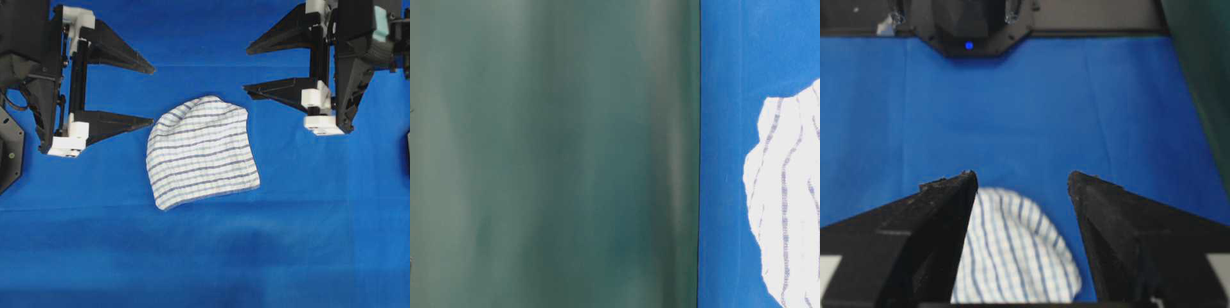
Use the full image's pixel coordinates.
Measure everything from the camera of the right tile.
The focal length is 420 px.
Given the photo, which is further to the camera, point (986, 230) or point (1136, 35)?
point (1136, 35)

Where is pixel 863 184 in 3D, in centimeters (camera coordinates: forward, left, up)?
(46.9, 17.9, -2.8)

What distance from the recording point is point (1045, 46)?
2.030 ft

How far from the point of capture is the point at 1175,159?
54.4 centimetres

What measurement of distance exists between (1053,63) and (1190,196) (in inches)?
10.33

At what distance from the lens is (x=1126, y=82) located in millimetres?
602

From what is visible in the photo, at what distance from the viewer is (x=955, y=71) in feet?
1.876

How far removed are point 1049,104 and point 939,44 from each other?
177 mm

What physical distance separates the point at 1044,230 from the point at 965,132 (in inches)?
6.31

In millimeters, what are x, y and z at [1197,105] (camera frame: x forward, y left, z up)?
(591, -248, 77)

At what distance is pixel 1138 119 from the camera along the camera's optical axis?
57.1cm

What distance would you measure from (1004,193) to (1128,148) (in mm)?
179

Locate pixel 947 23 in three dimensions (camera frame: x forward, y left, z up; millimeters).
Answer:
(580, 105, 190)

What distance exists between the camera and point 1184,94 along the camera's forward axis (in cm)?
60.7

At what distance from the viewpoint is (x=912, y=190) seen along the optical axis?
1.551 ft

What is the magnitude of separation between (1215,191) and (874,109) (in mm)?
443

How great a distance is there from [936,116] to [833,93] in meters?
0.134

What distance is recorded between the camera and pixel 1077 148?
53.2 centimetres

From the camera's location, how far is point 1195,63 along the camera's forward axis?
0.603 metres
